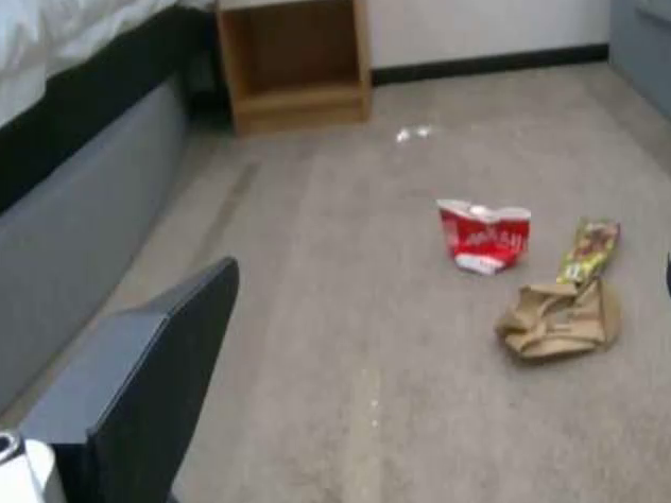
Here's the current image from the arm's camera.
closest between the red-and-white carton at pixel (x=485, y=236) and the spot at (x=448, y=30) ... The red-and-white carton at pixel (x=485, y=236)
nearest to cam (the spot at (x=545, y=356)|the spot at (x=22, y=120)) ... The spot at (x=545, y=356)
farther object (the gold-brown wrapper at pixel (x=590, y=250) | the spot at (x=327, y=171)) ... The spot at (x=327, y=171)
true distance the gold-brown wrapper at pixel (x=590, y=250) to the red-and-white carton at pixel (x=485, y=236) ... 17.7 centimetres
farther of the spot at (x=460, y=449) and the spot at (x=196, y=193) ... The spot at (x=196, y=193)
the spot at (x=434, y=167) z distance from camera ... 123.2 centimetres
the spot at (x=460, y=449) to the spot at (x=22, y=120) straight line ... 72.8 centimetres
